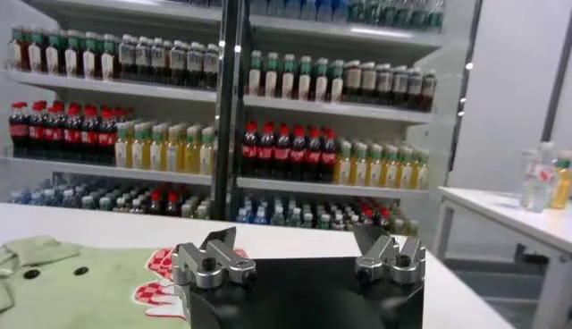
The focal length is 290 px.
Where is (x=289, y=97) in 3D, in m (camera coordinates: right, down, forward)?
(-0.001, -0.306, 1.306)

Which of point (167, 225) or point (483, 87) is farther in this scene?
point (483, 87)

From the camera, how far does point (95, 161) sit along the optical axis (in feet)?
4.118

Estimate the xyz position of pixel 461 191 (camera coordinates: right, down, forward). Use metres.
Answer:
(0.677, 0.102, 1.143)

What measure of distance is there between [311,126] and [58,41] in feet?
3.856

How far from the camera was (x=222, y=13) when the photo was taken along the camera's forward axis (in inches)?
44.19

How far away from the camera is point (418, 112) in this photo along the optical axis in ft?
4.356

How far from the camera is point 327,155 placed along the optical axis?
4.327 feet

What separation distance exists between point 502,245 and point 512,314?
123.8cm

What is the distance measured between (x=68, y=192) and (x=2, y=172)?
34.7cm

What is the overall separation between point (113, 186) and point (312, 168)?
0.994 metres

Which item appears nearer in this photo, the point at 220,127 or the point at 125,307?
the point at 125,307

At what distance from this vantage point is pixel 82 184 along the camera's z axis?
54.18 inches

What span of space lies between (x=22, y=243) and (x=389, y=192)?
1.222m

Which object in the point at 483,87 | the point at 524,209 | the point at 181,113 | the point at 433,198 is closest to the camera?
the point at 524,209

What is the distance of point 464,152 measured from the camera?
1930 millimetres

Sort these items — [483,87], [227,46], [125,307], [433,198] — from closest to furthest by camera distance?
[125,307] → [227,46] → [433,198] → [483,87]

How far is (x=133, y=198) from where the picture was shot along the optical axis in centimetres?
134.7

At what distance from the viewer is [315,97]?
51.83 inches

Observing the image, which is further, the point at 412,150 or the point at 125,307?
the point at 412,150

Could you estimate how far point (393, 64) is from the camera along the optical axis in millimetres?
1588

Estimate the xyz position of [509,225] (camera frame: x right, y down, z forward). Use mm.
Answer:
(631, 171, 829)

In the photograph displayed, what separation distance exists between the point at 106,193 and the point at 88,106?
407 mm
